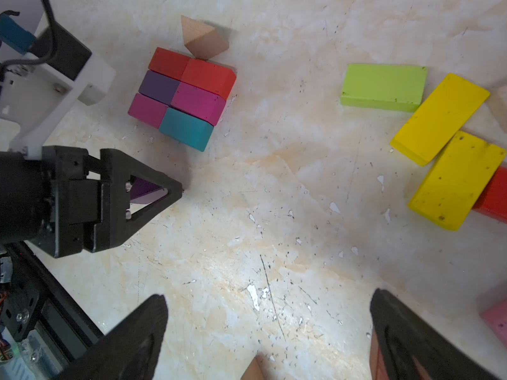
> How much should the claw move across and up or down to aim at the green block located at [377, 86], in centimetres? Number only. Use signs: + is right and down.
(8.9, -7.6)
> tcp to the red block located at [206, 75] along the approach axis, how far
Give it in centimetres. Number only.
20.0
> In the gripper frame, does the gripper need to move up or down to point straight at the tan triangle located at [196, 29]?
up
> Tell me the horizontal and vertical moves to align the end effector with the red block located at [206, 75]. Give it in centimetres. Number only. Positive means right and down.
(-7.0, -8.1)
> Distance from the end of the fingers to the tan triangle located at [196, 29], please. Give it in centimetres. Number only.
26.2
